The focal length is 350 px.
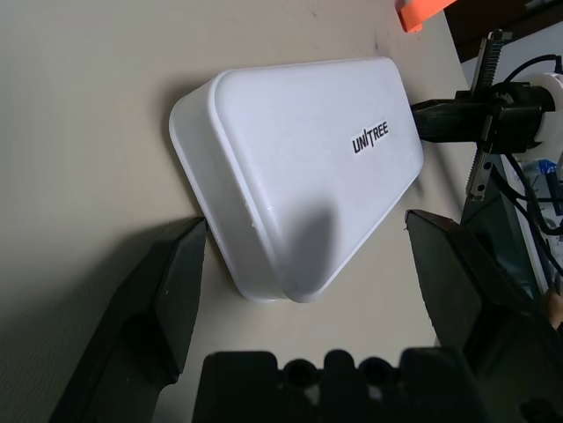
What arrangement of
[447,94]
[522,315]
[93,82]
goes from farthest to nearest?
[447,94], [93,82], [522,315]

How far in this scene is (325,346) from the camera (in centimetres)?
16.6

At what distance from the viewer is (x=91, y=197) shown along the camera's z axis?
3.84 inches

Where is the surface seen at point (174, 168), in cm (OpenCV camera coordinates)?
(-3.7, -1.6, 12.0)

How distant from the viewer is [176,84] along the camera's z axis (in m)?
0.127

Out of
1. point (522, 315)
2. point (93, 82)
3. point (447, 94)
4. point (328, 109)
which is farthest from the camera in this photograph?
point (447, 94)

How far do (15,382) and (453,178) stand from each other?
457 mm

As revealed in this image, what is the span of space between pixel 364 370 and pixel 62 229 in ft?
0.268

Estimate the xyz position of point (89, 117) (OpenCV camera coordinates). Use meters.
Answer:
(-0.056, -0.028, 0.100)

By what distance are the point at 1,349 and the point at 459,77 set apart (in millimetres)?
712

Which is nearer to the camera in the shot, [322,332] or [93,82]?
[93,82]

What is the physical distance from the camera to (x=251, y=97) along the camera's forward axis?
0.388 ft

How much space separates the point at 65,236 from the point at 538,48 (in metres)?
2.225

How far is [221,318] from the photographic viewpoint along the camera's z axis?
0.409 feet

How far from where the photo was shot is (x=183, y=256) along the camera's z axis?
0.322 feet

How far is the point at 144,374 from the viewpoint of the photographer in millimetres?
79

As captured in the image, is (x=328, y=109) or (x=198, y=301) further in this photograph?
(x=328, y=109)

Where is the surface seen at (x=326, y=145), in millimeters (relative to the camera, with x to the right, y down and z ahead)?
(19, -29, 151)

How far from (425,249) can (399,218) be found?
16.7 centimetres

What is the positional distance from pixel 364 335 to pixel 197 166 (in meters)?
0.136

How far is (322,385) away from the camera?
0.199 ft

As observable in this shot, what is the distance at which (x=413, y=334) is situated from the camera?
248mm
